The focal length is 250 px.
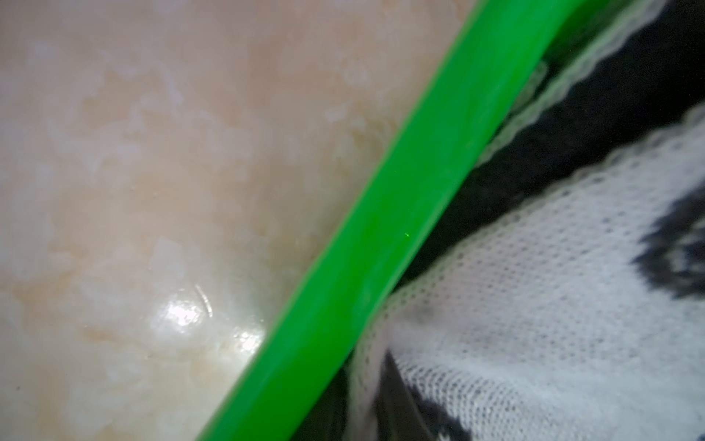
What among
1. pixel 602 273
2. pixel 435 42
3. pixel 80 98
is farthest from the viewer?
pixel 435 42

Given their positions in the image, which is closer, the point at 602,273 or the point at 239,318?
the point at 602,273

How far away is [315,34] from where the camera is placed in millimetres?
124

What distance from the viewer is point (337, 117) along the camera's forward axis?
0.132 m

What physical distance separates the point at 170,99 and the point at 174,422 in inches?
6.36

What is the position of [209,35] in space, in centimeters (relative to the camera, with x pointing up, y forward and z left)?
(7.9, 11.4, 6.7)

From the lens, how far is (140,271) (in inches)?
4.84

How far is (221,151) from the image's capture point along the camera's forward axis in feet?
0.402

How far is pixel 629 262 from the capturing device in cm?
7.1

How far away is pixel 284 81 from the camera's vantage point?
0.124 m

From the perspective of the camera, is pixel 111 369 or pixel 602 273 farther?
pixel 111 369

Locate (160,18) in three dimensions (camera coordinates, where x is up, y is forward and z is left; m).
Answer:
(0.083, 0.109, 0.086)

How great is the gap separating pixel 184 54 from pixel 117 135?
0.046 m

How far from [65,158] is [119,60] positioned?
0.156 ft

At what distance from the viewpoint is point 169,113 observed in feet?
0.379

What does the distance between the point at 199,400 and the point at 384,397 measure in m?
0.130

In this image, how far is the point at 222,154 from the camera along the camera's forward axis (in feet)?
0.403

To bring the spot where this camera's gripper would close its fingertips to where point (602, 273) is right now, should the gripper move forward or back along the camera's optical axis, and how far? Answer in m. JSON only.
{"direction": "back", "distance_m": 0.021}

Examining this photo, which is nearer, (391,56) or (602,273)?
(602,273)

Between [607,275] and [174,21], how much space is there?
189 millimetres

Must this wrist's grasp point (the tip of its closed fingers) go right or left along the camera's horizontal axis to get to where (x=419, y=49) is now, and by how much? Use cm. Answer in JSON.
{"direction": "right", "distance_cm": 3.6}

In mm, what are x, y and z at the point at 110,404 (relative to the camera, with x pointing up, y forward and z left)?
(-92, 130, 129)

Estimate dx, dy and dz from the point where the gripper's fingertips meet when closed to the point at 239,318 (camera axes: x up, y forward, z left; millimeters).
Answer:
(-2, 41, 64)

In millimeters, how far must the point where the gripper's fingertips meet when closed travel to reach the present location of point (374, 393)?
33

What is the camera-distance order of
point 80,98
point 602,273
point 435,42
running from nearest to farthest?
point 602,273
point 80,98
point 435,42

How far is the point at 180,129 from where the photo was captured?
0.117 m

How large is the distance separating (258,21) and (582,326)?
0.176 m
